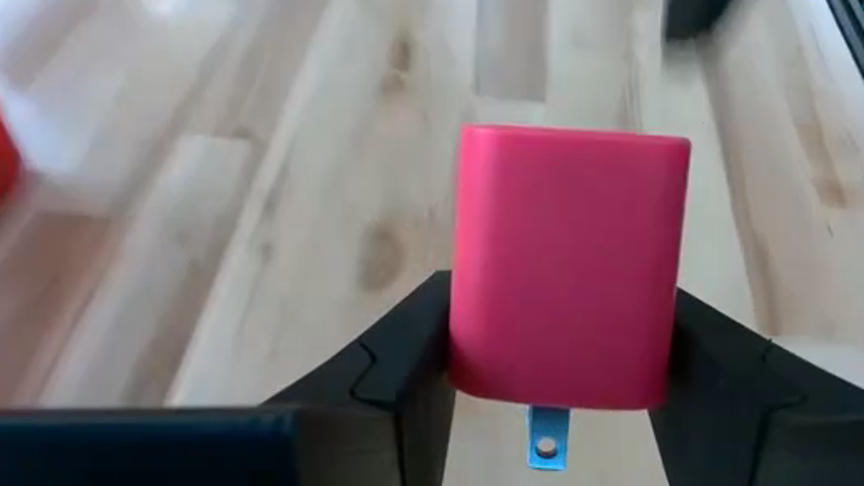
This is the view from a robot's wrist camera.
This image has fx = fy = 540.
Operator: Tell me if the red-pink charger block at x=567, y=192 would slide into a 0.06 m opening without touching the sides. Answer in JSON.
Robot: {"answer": true}
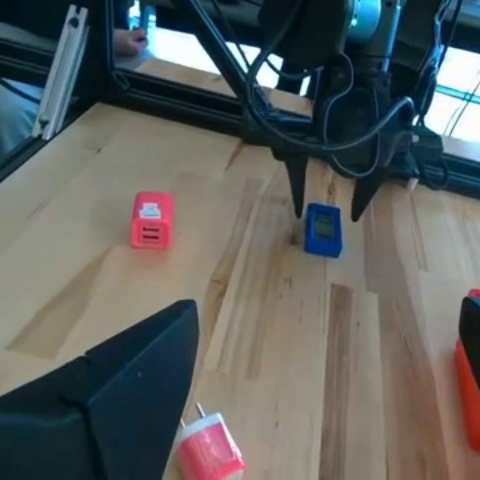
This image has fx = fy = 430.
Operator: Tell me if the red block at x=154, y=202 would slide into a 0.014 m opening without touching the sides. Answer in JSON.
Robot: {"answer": false}
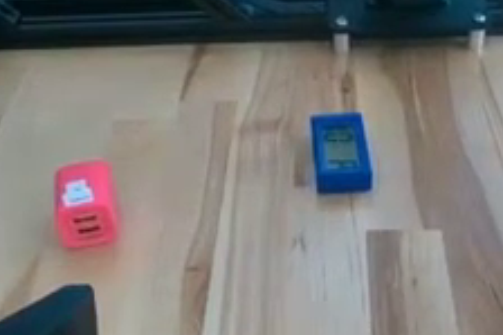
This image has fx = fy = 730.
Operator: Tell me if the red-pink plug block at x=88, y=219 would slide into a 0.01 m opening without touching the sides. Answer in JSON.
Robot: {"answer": false}
